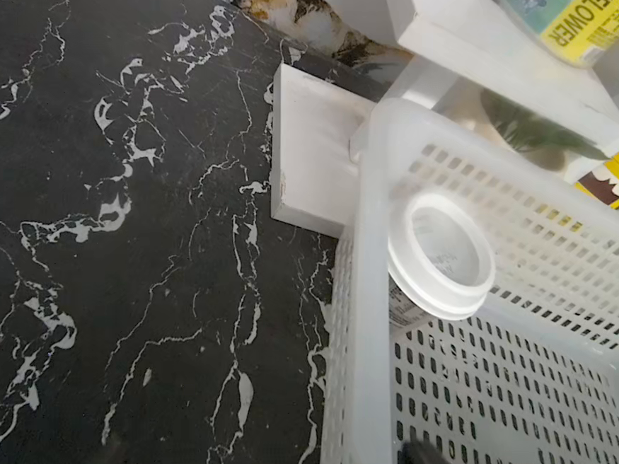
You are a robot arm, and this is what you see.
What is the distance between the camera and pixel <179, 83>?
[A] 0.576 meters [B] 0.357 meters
[B] 0.357 meters
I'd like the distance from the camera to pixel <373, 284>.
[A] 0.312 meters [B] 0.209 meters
[B] 0.209 meters
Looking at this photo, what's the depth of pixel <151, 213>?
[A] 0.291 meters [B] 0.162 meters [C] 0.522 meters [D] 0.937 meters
[A] 0.291 meters
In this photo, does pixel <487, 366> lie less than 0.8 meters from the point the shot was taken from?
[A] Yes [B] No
[A] Yes
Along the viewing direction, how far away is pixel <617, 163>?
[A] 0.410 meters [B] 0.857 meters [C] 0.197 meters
[A] 0.410 meters
